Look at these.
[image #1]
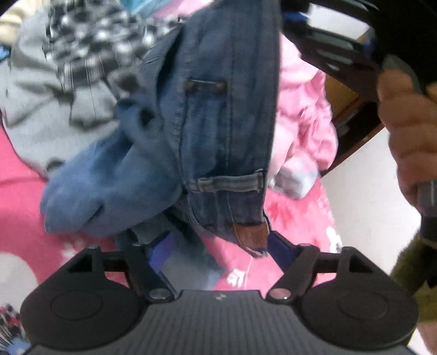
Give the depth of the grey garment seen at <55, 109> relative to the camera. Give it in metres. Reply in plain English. Close to 0.250 m.
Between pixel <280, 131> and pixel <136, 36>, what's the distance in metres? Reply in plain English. About 0.414 m apart.
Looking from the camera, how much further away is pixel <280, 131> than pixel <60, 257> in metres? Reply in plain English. By about 0.333 m.
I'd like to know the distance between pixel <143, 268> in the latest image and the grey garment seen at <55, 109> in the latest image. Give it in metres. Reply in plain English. Best guess: 0.350 m.
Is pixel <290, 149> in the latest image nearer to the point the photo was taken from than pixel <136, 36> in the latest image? No
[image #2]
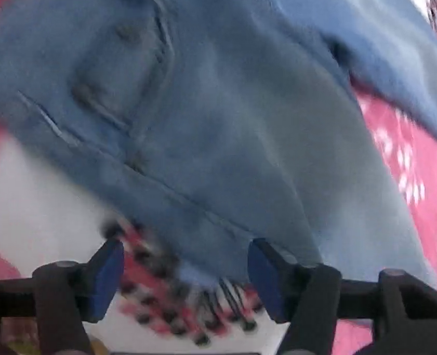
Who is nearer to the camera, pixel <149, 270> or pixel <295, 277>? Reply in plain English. That's pixel <295, 277>.
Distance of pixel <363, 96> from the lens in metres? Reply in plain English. Pixel <363, 96> sits about 0.343 m away.
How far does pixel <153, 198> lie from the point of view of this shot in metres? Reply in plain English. Roughly 0.193 m.
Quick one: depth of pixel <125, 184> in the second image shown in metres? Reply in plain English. Around 0.187 m.
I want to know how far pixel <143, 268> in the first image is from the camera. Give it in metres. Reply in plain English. The camera is 0.079 m from pixel <143, 268> in the first image.
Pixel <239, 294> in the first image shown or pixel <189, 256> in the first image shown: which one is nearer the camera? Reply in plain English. Pixel <239, 294> in the first image shown is nearer the lens.
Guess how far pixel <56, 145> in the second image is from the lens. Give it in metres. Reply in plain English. It's 0.174 m away.
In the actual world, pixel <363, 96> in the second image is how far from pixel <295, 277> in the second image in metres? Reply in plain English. They're about 0.283 m apart.
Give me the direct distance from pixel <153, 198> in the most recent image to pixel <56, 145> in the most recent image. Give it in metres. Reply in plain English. That's roughly 0.055 m.
